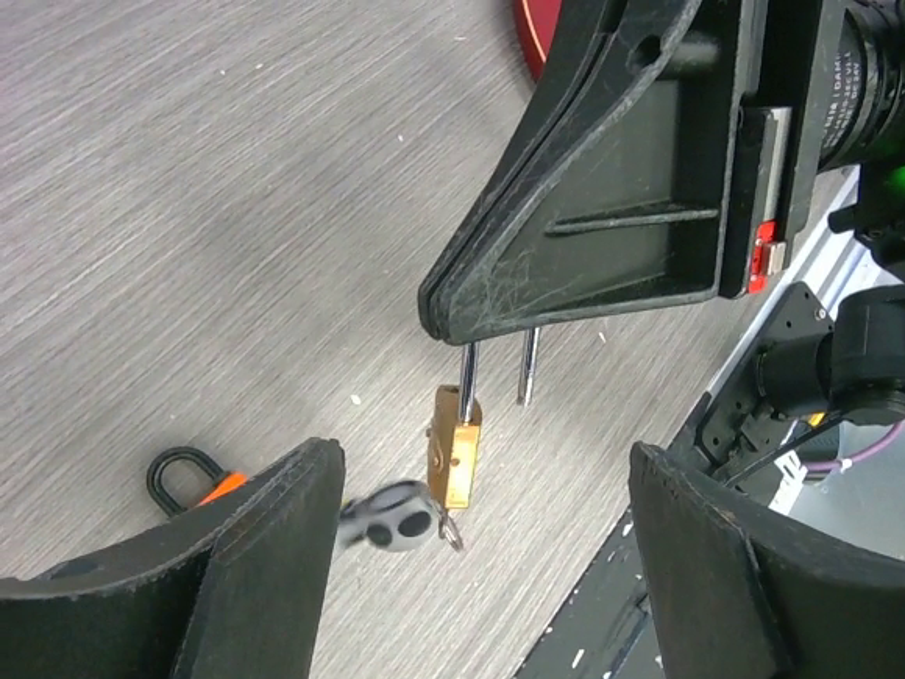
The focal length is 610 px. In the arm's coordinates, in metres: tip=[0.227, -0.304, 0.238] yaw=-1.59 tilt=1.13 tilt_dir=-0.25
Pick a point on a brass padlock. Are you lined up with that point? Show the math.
Brass padlock: at (456, 451)
Going straight down, the gripper lands at: (455, 458)
Error right in the picture ~ 0.000 m
Error up in the picture ~ 0.002 m
Picture right, in the arm's axes = (cos(yaw), sin(yaw)) = (cos(-1.59), sin(-1.59)) = (-0.019, -1.000)
Picture up, in the arm's axes = (-sin(yaw), cos(yaw)) = (1.000, -0.019)
Move = error right * picture right + error up * picture up = 0.000 * (-0.019, -1.000) + 0.002 * (1.000, -0.019) = (0.002, 0.000) m
Goal = tip + move = (0.227, -0.304) + (0.002, 0.000) = (0.229, -0.304) m
Length of the move = sqrt(0.002**2 + 0.000**2) = 0.002 m
Lined up (within 0.02 m)? 0.002 < 0.02, so yes
